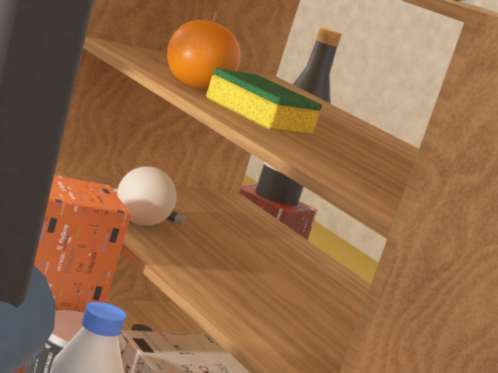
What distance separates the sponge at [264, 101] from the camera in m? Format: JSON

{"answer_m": 0.875}

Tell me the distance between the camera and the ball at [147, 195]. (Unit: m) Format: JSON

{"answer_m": 0.977}

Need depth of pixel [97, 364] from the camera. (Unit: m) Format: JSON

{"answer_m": 0.759}

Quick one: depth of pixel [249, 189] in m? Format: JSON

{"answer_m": 1.389}

